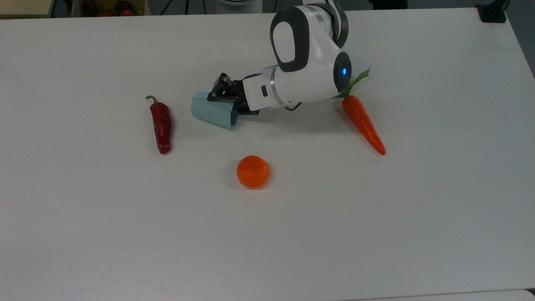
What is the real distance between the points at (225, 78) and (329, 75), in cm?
25.6
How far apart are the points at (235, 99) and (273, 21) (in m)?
0.206
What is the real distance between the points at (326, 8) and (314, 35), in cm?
9.9
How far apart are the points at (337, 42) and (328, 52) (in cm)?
10.3
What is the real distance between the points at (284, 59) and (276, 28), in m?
0.057
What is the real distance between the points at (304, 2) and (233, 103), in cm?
27.8
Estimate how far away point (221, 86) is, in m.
0.813
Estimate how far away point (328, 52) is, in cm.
65.1
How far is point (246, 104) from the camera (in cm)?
80.1
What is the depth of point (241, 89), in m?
0.793
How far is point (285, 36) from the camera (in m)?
0.663
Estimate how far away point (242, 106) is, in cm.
85.3
